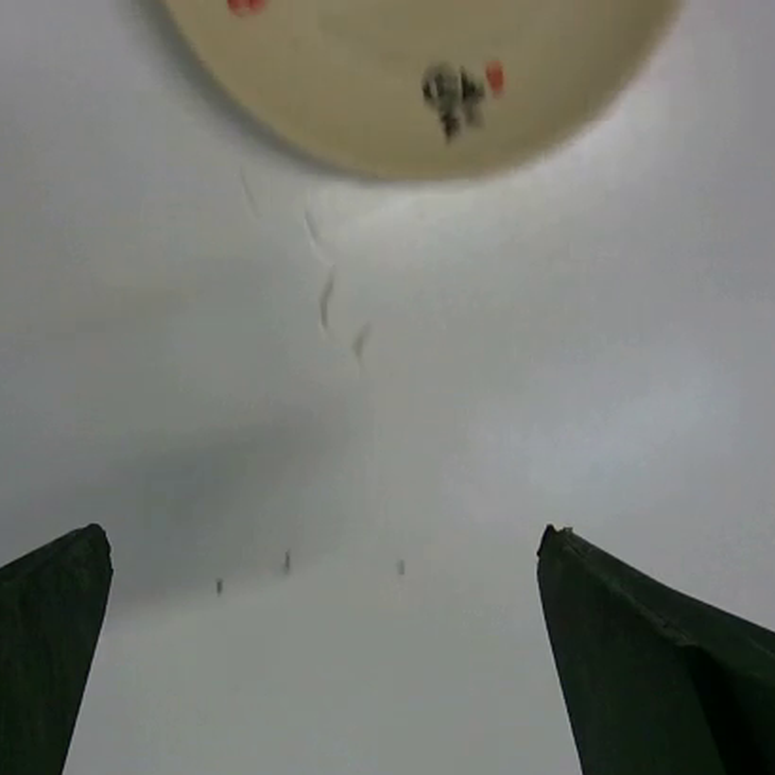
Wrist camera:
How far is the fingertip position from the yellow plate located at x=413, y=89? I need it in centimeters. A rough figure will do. The yellow plate is 13 centimeters away.
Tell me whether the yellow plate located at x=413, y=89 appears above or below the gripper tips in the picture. In the picture, the yellow plate located at x=413, y=89 is above the gripper tips.
